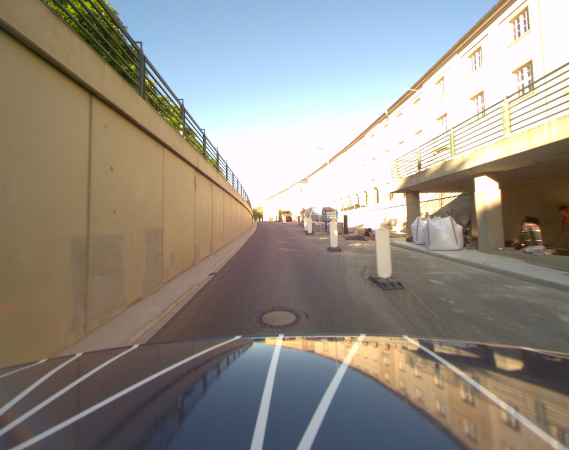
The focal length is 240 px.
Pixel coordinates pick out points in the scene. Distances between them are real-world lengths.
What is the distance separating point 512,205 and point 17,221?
15365 millimetres

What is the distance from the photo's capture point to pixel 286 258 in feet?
30.5

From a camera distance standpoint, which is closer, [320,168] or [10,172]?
[10,172]

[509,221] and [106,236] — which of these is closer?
[106,236]

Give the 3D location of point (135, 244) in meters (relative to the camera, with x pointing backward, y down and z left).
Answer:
(-4.09, 0.32, 2.55)

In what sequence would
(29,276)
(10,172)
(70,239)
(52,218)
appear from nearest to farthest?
(10,172) → (29,276) → (52,218) → (70,239)

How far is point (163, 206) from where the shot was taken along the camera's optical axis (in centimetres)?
512

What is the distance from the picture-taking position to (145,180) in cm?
440

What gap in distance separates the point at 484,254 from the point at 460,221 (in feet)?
28.0

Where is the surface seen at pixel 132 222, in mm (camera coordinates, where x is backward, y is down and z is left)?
(-4021, -48, 2568)

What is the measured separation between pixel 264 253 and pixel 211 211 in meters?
2.81

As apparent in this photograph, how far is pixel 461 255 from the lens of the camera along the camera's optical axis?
8429mm

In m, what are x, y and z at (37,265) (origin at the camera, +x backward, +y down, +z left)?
(-2.44, 0.41, 2.51)

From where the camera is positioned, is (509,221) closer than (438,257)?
No

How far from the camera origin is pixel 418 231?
1002cm

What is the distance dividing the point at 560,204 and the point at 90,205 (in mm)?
14086

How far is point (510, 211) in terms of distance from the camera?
11026mm

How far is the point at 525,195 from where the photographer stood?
10310 millimetres

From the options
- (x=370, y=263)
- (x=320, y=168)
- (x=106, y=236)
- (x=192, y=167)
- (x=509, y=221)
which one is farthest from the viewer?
(x=320, y=168)

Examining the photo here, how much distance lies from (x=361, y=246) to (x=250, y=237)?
8.09 m

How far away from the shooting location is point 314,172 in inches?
2614

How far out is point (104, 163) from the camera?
334cm

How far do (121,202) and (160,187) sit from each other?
1307 mm
